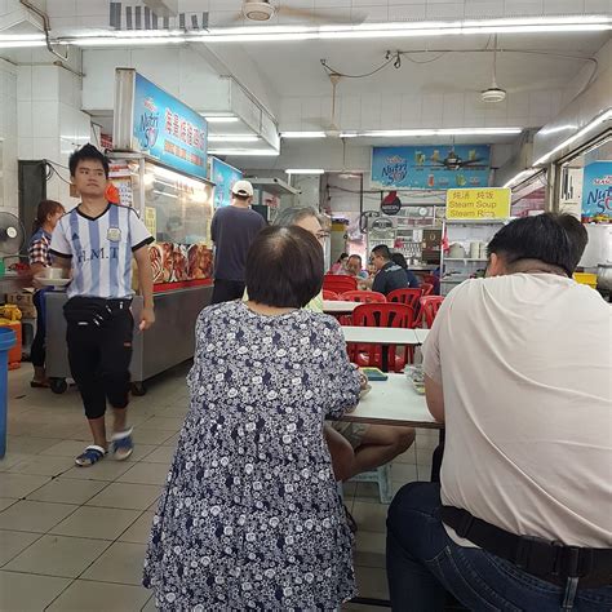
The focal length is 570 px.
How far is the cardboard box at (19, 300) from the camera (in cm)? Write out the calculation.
Endpoints: (6, 301), (32, 298)
True size ≈ 29.5 cm
Size in the image = √((32 − 6)² + (301 − 298)²) = 26 px
Depth = focal length × true size ÷ size in the image = 570 × 29.5 ÷ 26 = 646.7 cm
